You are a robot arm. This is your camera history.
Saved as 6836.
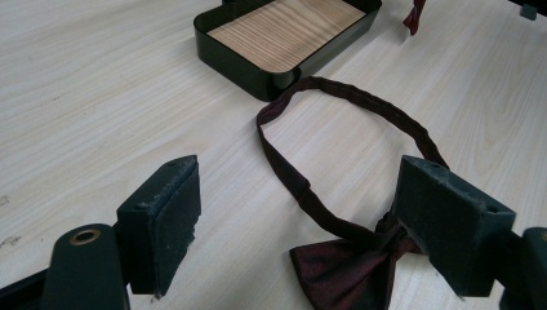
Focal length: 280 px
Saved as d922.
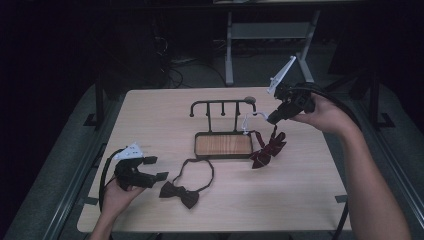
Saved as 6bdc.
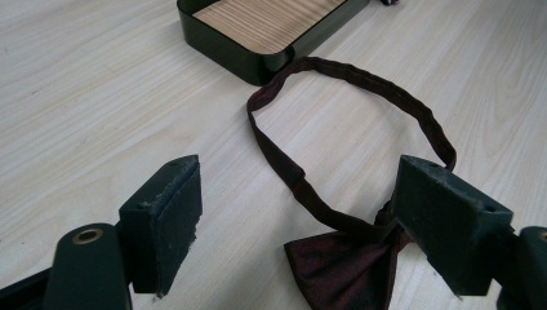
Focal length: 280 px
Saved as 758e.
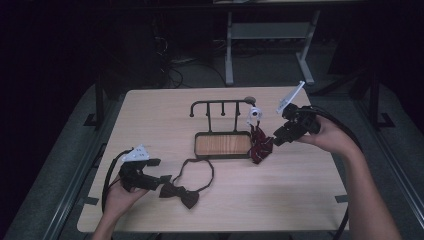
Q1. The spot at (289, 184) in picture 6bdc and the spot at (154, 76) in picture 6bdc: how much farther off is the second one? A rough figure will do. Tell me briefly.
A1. The gap is 0.04 m.

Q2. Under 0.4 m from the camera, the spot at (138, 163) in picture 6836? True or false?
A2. true

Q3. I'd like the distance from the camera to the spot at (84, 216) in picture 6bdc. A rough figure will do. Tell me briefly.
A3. Roughly 0.15 m.

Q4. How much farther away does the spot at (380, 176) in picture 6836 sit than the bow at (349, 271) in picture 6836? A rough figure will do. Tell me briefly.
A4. 0.06 m.

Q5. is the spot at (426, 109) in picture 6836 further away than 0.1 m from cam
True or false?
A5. true

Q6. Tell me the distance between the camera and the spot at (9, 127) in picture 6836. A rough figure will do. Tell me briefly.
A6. Looks like 0.18 m.

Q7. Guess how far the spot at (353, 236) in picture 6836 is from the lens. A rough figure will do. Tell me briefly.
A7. Around 0.15 m.

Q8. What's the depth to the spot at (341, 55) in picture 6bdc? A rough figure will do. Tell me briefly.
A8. About 0.25 m.

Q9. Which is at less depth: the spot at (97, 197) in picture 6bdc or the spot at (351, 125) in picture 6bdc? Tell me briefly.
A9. The spot at (97, 197) in picture 6bdc, I think.

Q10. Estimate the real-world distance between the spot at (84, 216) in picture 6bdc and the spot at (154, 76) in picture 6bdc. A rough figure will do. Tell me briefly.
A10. Looks like 0.11 m.

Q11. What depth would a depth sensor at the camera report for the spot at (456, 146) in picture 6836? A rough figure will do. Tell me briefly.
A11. It's about 0.24 m away.

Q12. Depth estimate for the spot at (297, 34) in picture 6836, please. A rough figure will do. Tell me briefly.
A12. I'd say 0.28 m.

